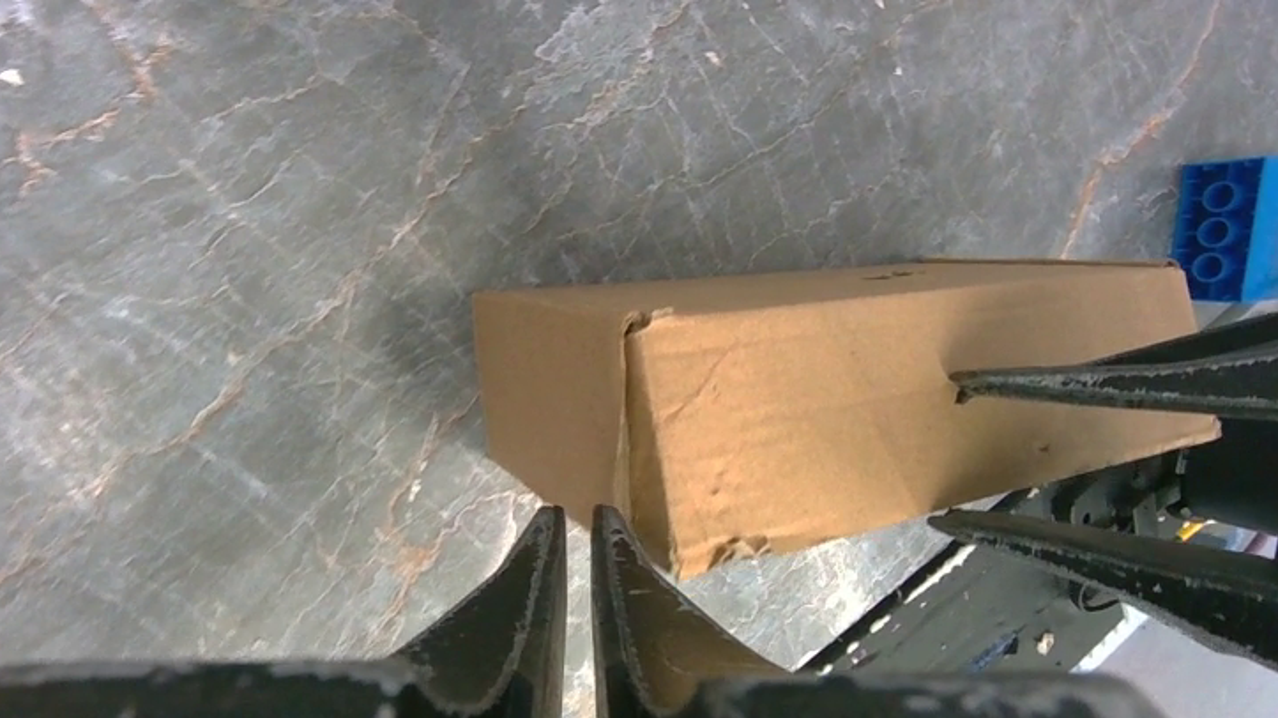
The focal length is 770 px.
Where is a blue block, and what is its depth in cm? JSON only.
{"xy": [1248, 252], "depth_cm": 34.2}
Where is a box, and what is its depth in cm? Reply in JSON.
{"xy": [727, 405], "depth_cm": 15.0}
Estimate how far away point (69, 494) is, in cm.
18.6
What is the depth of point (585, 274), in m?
0.235
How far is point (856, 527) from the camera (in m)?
0.162
